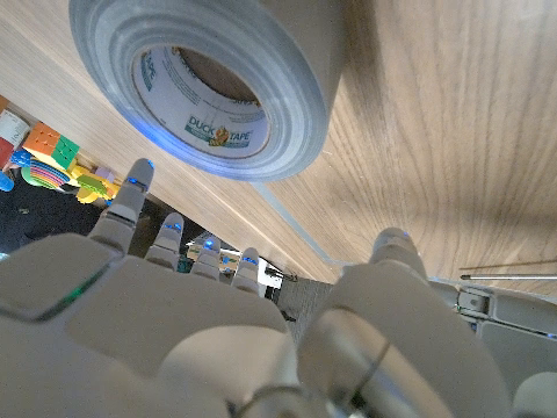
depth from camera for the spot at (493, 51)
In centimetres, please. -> 13.1 centimetres.
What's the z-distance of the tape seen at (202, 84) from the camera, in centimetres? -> 18.3 centimetres.
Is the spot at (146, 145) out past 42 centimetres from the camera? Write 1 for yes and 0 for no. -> 0
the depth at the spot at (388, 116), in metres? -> 0.177 metres.
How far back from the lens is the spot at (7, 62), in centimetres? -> 22.4 centimetres.
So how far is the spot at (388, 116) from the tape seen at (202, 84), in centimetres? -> 12.9 centimetres.
